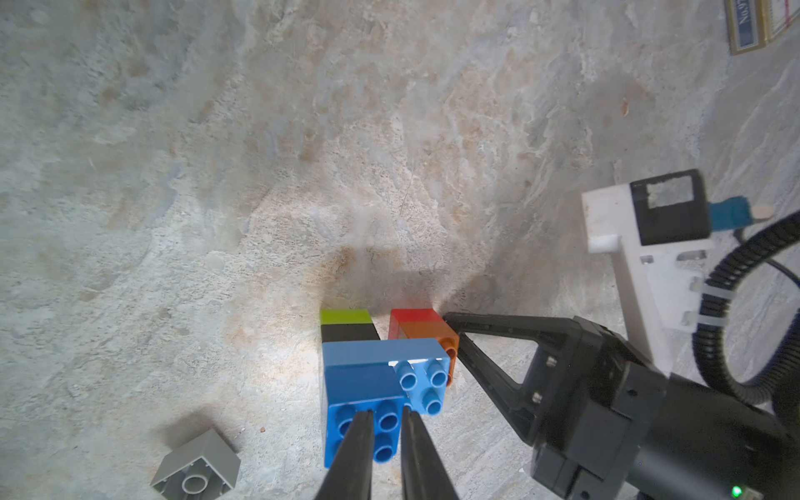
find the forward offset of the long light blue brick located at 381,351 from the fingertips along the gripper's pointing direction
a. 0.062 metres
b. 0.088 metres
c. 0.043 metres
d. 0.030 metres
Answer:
c.
